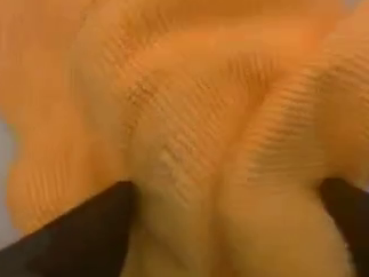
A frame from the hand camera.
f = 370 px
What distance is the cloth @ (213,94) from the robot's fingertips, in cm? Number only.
3.0
